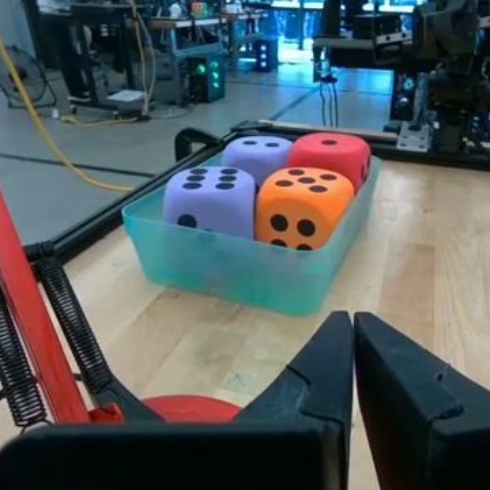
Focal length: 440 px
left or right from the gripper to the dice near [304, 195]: left
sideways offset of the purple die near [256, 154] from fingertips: left by 6.8 centimetres
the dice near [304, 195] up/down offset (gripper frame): down by 2.9 centimetres
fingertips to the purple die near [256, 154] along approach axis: 37.9 centimetres
